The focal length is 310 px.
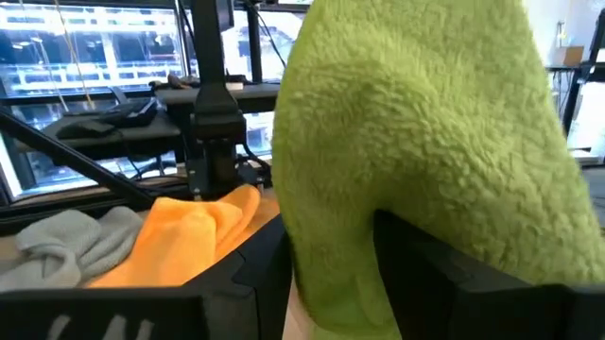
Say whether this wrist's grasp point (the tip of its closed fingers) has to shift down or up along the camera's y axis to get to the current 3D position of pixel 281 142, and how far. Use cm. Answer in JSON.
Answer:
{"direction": "up", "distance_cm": 2.7}

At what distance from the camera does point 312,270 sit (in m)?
0.098

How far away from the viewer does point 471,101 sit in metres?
0.088

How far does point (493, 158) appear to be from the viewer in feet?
0.268

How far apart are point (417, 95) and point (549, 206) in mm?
46

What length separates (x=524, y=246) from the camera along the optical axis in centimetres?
8.1

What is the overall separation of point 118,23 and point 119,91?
534 mm

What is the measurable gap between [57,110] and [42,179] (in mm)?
2436

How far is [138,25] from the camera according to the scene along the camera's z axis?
8.162ft

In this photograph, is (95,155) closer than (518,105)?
No

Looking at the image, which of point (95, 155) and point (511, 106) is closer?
point (511, 106)

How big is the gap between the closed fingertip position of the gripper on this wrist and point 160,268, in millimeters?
263

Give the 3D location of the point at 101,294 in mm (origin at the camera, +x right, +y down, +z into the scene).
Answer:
(-24, 14, 35)

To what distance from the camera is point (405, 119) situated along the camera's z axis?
8.2 cm

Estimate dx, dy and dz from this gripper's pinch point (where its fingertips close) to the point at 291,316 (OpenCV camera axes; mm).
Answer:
(-25, 111, 162)

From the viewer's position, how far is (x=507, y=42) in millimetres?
89

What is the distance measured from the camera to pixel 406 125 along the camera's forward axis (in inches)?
3.22

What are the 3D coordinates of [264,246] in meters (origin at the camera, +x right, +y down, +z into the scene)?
(-0.011, 0.018, 0.075)

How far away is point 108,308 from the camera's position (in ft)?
0.115

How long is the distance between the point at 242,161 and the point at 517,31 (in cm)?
52.3

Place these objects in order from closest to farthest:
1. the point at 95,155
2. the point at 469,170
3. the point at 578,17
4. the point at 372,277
the point at 469,170 → the point at 372,277 → the point at 95,155 → the point at 578,17

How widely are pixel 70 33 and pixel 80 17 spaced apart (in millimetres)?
149

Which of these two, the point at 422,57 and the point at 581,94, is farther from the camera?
the point at 581,94

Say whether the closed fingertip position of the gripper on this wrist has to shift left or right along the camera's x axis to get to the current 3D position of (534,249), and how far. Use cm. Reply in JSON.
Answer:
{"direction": "right", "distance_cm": 5.0}

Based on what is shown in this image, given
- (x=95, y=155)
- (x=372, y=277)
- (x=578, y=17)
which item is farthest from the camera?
(x=578, y=17)

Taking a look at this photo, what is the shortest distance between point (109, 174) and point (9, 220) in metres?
0.138

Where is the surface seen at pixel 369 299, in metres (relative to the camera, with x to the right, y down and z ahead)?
(0.020, 0.043, 0.102)
